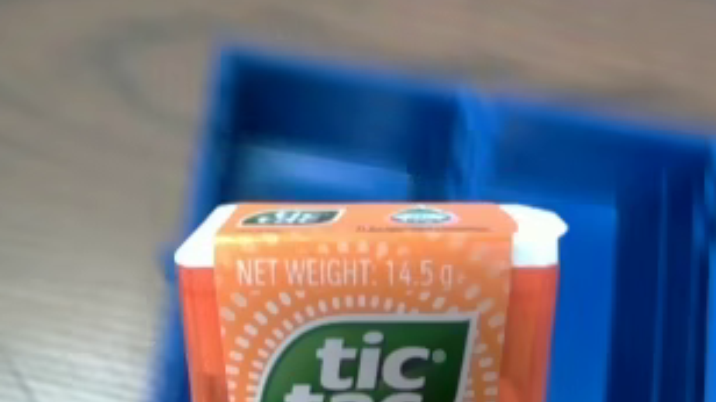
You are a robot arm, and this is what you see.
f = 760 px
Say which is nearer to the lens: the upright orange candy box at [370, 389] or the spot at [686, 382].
The nearer to the camera, of the upright orange candy box at [370, 389] and the spot at [686, 382], is the upright orange candy box at [370, 389].
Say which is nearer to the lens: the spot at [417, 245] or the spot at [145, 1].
The nearer to the camera, of the spot at [417, 245] and the spot at [145, 1], is the spot at [417, 245].
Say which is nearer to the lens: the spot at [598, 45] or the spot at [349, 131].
The nearer to the camera, of the spot at [598, 45] and the spot at [349, 131], is the spot at [349, 131].
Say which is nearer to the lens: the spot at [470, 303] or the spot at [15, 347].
The nearer to the camera, of the spot at [470, 303] and the spot at [15, 347], is the spot at [470, 303].
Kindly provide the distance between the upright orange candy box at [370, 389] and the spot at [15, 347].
A string stretched from the upright orange candy box at [370, 389] to the spot at [15, 347] would measure 27.7 centimetres.
